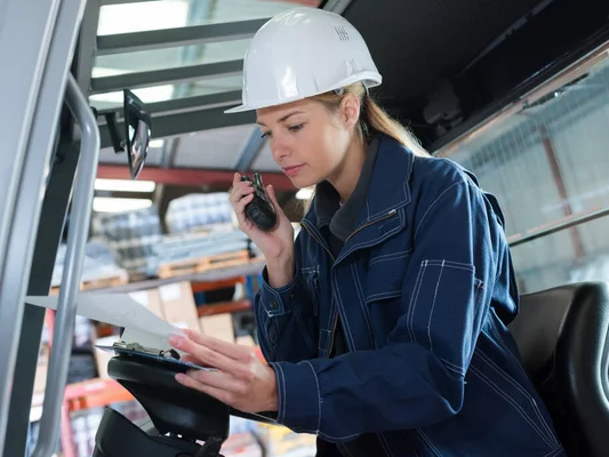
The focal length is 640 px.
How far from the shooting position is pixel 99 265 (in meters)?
5.73

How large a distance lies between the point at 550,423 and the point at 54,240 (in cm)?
116

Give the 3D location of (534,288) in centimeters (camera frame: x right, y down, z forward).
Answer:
(91, 24, 254)

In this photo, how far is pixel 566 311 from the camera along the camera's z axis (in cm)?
159

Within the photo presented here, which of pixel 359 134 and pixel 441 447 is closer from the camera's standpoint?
pixel 441 447

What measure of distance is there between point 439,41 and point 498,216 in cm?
79

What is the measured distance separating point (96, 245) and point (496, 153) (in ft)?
14.1

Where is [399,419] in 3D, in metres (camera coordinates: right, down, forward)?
(0.18, 0.37, 1.24)

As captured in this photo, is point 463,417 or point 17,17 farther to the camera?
point 463,417

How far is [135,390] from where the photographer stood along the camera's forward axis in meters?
1.19

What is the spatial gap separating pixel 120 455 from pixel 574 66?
5.39 feet

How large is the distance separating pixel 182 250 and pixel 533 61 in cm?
424

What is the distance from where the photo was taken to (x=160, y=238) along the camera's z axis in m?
6.01

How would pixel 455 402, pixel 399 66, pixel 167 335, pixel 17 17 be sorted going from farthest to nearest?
pixel 399 66 > pixel 455 402 > pixel 167 335 > pixel 17 17

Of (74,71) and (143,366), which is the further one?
(74,71)

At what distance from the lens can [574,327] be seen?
155 cm

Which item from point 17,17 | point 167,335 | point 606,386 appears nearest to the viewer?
point 17,17

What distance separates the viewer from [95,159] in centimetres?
92

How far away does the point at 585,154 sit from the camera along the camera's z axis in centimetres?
222

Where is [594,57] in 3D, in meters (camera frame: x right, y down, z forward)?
(0.84, -0.50, 1.87)

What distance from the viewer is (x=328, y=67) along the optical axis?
1617 millimetres

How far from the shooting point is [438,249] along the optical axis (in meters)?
1.34

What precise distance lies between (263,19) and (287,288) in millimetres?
1389
